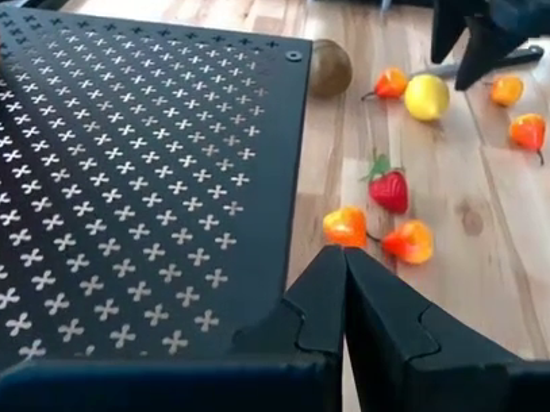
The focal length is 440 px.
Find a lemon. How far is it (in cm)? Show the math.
Location: (426, 93)
Edge pixels: (427, 74), (427, 120)
Apparent size = 120 - 74 = 46 px
Actual size: about 4.6 cm
Distance = focal length * actual size / apparent size = 440 * 4.6 / 46 = 44.0 cm
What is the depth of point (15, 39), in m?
0.241
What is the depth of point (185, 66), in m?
0.237
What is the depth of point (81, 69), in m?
0.228
